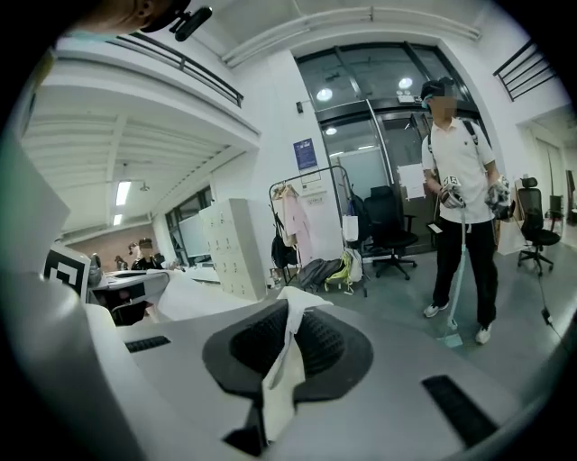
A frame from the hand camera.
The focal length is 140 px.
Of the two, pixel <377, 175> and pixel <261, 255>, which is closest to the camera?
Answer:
Pixel <377, 175>.
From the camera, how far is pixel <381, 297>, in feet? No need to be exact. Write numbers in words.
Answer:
Four feet.
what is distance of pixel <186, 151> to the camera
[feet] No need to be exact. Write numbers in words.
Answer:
Six feet.
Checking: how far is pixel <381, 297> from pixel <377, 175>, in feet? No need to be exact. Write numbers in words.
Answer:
Six feet.
